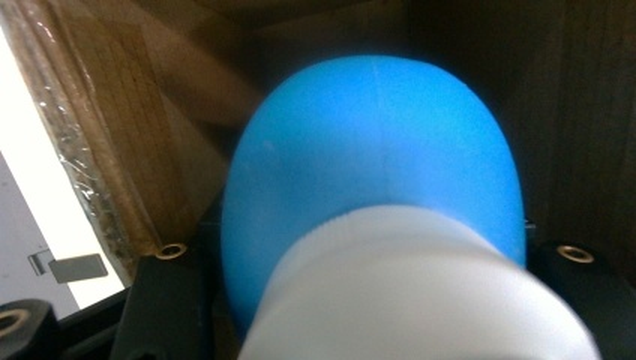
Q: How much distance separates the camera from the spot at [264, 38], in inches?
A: 7.6in.
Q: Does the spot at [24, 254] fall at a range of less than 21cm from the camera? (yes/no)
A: No.
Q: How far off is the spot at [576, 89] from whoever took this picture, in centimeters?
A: 8.0cm.
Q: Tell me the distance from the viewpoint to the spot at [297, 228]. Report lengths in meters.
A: 0.084m.
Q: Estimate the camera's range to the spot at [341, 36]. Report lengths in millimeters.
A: 194mm.
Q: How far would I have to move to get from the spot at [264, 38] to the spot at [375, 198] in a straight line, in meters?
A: 0.151m.
